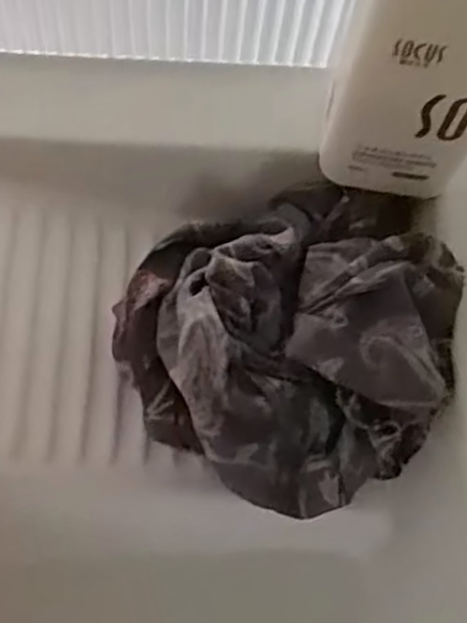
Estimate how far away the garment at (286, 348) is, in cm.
43.4
